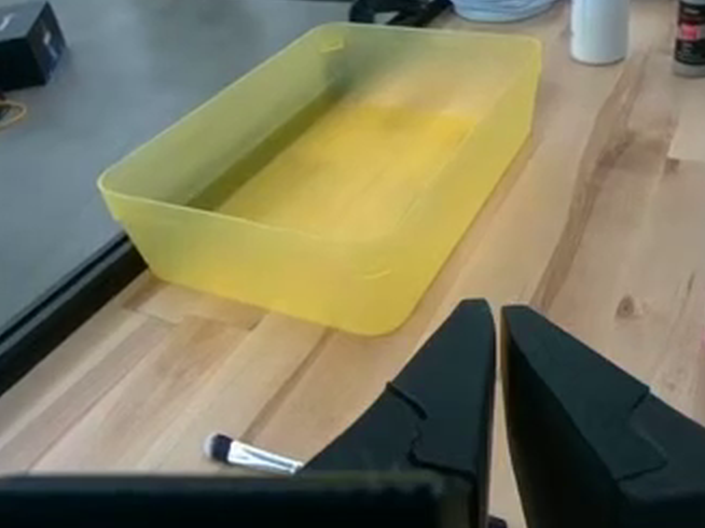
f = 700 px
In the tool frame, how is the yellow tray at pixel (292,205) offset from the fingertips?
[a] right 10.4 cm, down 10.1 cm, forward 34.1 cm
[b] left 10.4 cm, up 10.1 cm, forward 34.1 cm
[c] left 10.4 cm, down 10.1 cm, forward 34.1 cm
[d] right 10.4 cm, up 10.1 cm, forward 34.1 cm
c
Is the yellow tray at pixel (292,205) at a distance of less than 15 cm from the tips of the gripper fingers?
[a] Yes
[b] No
b
